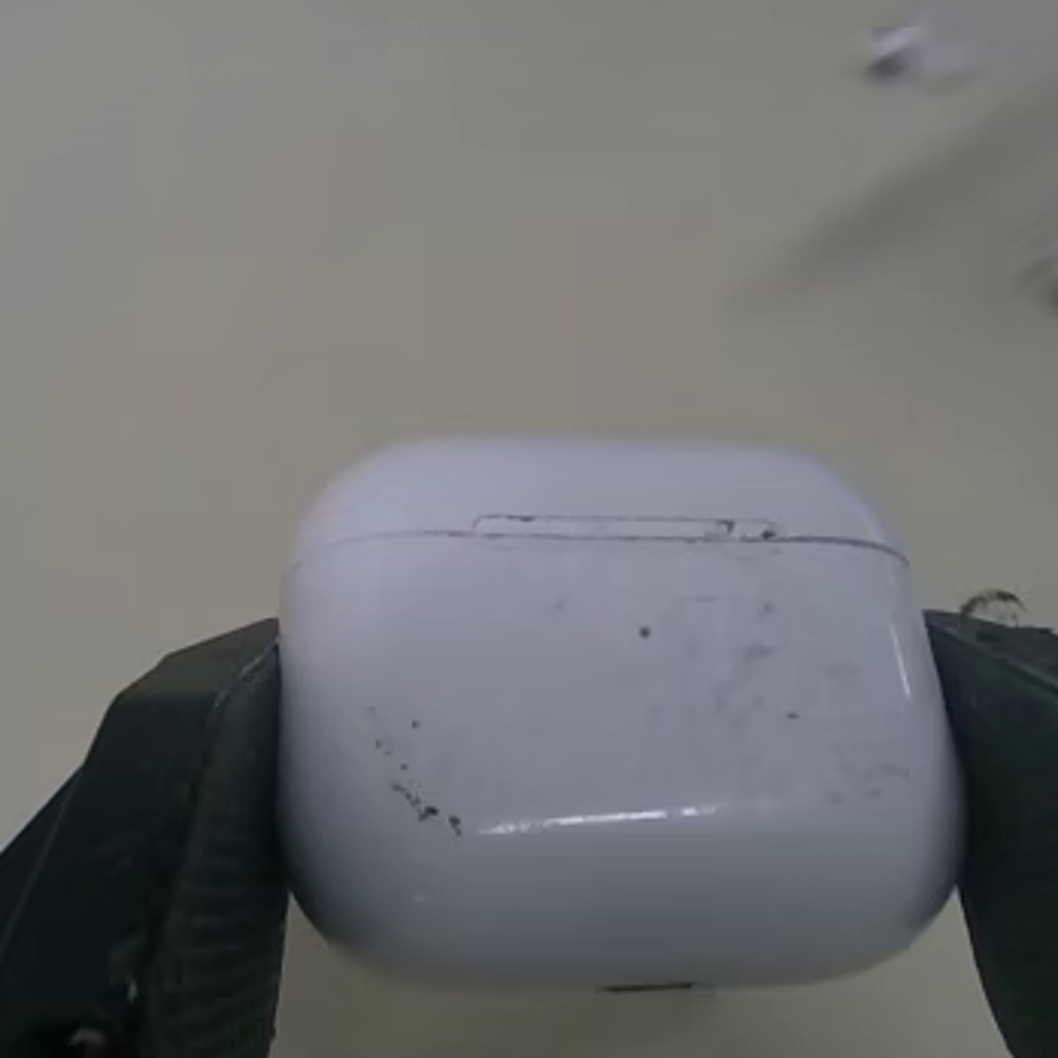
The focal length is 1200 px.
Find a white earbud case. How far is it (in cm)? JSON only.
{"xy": [619, 719], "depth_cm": 8.2}
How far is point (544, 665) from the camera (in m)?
0.08
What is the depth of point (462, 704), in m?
0.08
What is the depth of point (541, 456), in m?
0.10
